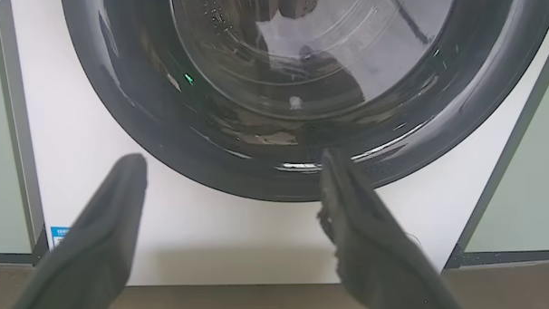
### How far apart are the point at x=489, y=44 and the point at x=165, y=262 in real space, point to point?
(1) 236mm (2) 1090mm (3) 507mm
3

### Checking: how far is the point at x=65, y=261 from my camera right now?
(1) 75mm (2) 294mm (3) 38mm (4) 149mm
1

### Compare the depth of the point at x=53, y=190 and the point at x=165, y=262. Which is farther?
(1) the point at x=165, y=262 (2) the point at x=53, y=190
1

### From this vantage point, how far off is the point at x=489, y=44?
(1) 993mm (2) 491mm (3) 2011mm (4) 4072mm
2

### The point at x=397, y=60: how much farther than the point at x=407, y=290?
(1) 234mm (2) 834mm (3) 124mm (4) 442mm
4

### Using depth, how far is the point at x=10, y=246 from the point at x=397, y=60?
(1) 193mm (2) 332mm (3) 571mm
3

### Looking at this photo, what's the depth of the point at x=10, y=246?
(1) 410mm (2) 611mm (3) 910mm
2

